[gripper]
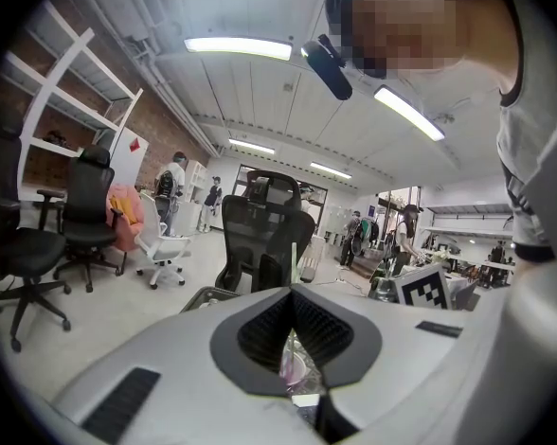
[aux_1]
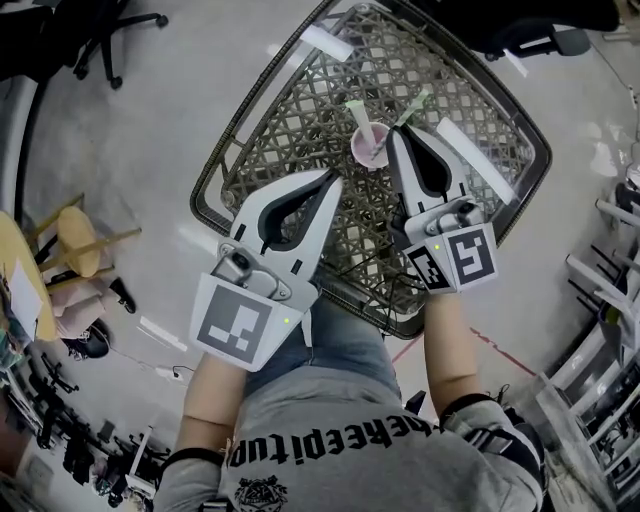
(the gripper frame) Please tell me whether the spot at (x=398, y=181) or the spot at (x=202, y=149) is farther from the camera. The spot at (x=202, y=149) lies farther out.
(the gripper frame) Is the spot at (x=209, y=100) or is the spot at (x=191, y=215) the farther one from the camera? My answer is the spot at (x=191, y=215).
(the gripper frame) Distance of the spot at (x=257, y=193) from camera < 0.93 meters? Yes
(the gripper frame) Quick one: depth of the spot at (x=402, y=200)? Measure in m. Somewhere near 3.69 meters.
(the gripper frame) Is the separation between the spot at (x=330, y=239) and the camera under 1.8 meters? No
